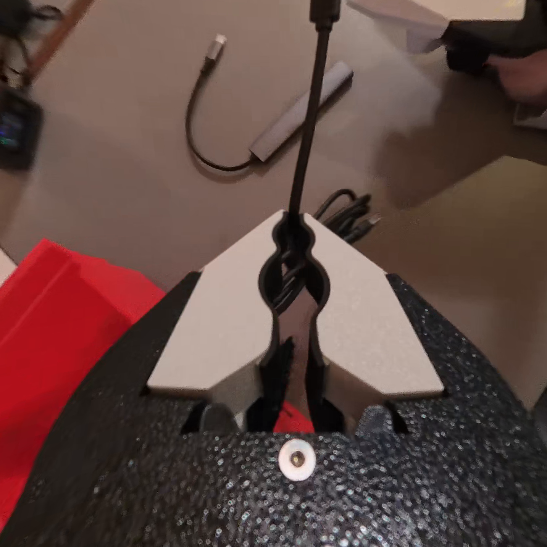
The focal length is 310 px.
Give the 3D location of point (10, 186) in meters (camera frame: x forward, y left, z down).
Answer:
(0.340, 0.277, -0.096)

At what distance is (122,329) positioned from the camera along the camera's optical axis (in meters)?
0.307

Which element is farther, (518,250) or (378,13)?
(518,250)

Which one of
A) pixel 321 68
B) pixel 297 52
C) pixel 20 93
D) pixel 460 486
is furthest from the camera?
pixel 20 93

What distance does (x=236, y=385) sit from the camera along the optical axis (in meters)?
0.071

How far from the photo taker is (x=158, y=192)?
1.010ft

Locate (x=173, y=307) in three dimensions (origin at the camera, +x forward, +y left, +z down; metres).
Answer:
(0.086, 0.026, 0.008)

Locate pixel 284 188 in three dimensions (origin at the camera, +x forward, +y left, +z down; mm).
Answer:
(284, -11, -83)

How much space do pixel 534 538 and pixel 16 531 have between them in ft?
0.242

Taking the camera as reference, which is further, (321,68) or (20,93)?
(20,93)

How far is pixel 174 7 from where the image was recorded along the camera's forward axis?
31.4cm

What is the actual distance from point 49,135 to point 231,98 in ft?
0.662

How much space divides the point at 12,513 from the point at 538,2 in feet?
0.951

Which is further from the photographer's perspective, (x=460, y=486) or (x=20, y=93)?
(x=20, y=93)

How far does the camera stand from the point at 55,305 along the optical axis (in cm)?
24.9

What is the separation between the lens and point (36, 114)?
0.326 meters

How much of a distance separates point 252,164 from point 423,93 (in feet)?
0.567

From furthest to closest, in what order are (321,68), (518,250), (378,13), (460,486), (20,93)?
(20,93) > (518,250) > (378,13) > (321,68) > (460,486)

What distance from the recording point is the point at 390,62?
0.268 m

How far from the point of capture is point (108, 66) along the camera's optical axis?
32.5 cm

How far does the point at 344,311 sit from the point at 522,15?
0.703 feet

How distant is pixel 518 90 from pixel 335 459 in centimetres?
30.0

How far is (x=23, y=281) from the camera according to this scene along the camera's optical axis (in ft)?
0.702
